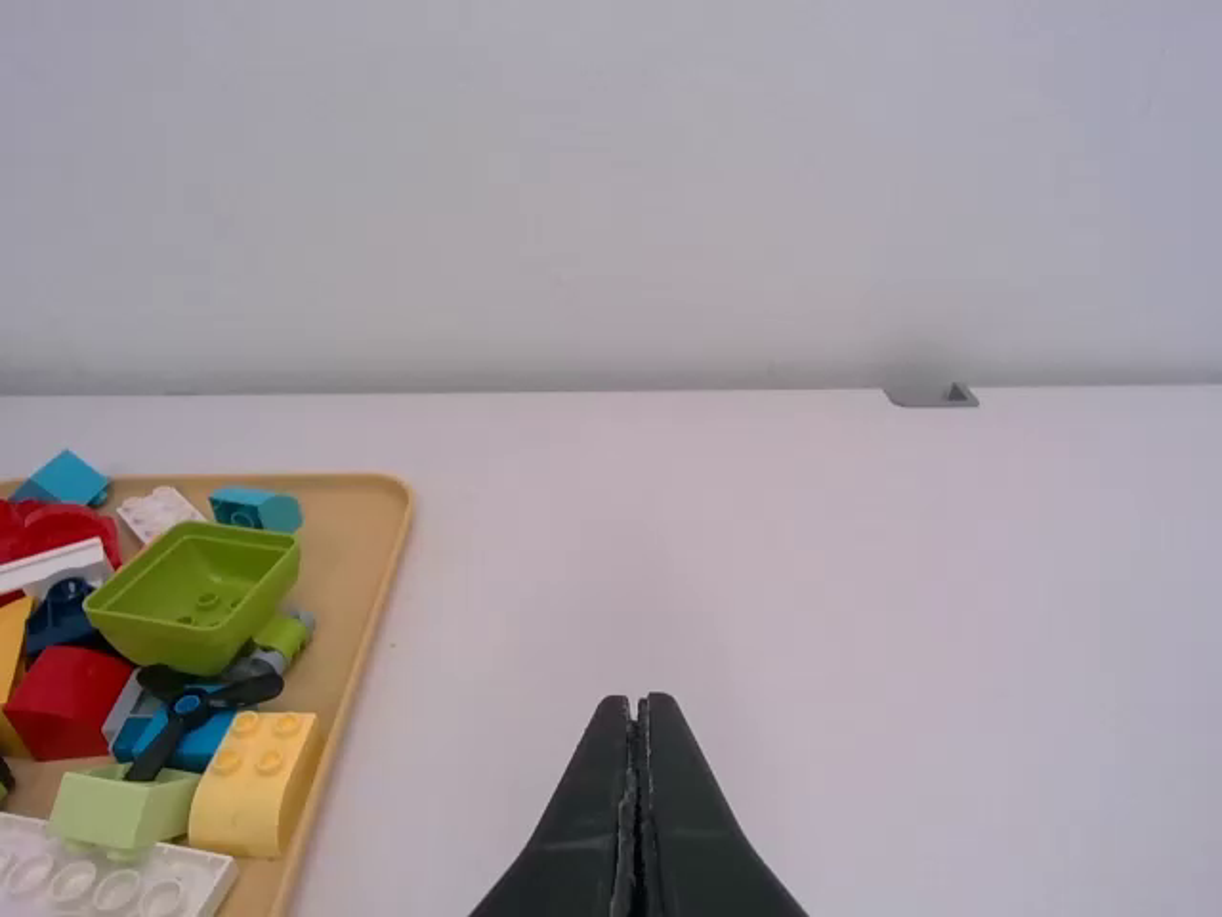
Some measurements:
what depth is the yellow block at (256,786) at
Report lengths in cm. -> 26.6 cm
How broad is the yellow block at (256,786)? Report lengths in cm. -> 3.6 cm
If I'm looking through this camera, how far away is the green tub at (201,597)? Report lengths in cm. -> 33.6 cm
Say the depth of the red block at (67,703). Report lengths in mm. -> 287 mm
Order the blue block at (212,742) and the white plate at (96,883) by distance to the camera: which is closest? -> The white plate
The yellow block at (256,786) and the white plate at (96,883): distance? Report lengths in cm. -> 5.1 cm
